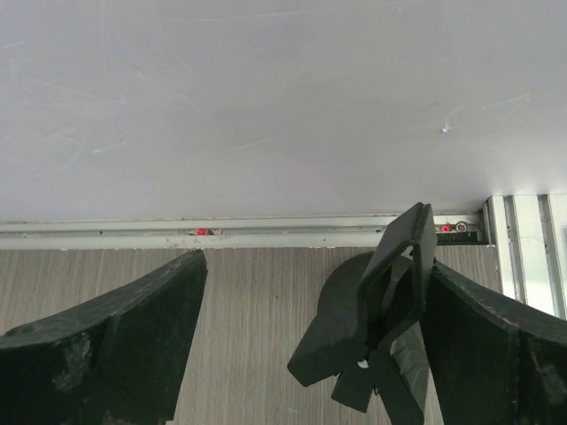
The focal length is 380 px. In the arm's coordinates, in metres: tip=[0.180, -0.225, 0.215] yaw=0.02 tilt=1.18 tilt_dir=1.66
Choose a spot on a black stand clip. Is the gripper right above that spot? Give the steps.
Black stand clip: at (392, 293)
Where the gripper would land: (348, 305)
Error right in the picture ≈ 0.031 m
Error up in the picture ≈ -0.015 m, ignoring height (the point only appears above the landing spot because of the viewpoint)
Picture right, in the arm's axes = (cos(yaw), sin(yaw)) = (cos(0.02), sin(0.02)) = (1.000, 0.020)
Picture up, in the arm's axes = (-sin(yaw), cos(yaw)) = (-0.020, 1.000)
Move = error right × picture right + error up × picture up = 0.031 × (1.000, 0.020) + (-0.015) × (-0.020, 1.000) = (0.031, -0.014) m
New position = tip + move = (0.180, -0.225) + (0.031, -0.014) = (0.211, -0.239) m
Distance to move = √(0.031² + (-0.014)²) = 0.034 m
Lined up (within 0.02 m)? 0.034 ≥ 0.02, so no
